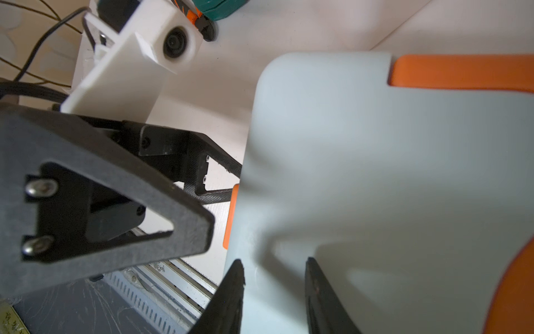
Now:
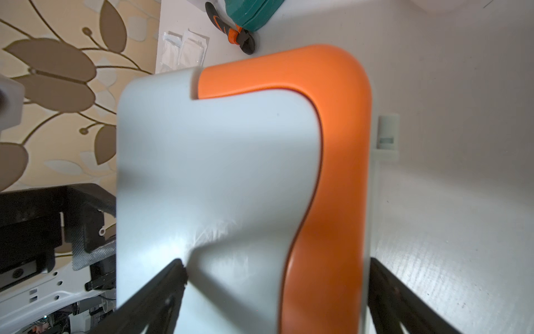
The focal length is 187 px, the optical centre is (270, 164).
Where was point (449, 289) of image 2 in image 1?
hidden
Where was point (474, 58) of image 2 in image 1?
hidden
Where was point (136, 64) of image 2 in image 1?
[58, 13]
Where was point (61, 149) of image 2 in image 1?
out of view
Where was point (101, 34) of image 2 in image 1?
out of view
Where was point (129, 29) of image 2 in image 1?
out of view
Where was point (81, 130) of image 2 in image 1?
out of view
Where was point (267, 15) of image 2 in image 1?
[229, 14]
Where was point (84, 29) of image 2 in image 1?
out of view
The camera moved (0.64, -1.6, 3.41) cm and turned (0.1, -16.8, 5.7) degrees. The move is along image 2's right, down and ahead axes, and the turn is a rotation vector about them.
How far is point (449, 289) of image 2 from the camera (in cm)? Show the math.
In image 1: hidden, so can't triangulate
Estimated depth ~ 16.3 cm
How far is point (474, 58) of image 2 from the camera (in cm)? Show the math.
In image 1: hidden, so can't triangulate
Estimated depth ~ 15.4 cm
